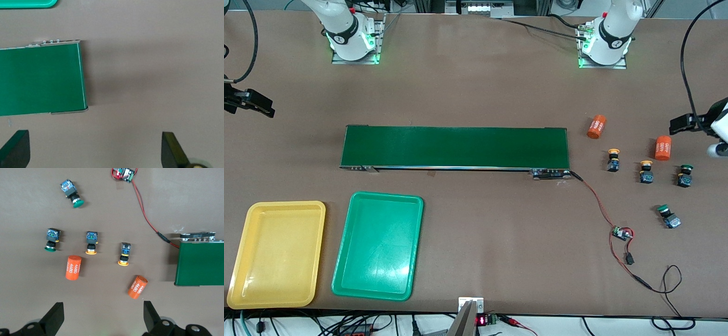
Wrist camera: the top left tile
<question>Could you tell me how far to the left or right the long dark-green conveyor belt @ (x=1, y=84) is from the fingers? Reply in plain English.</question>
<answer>Lining my fingers up with the long dark-green conveyor belt @ (x=1, y=84) takes a sideways move of 22.6 centimeters to the left.</answer>
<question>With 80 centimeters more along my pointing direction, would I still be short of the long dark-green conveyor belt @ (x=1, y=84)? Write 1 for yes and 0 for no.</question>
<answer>0</answer>
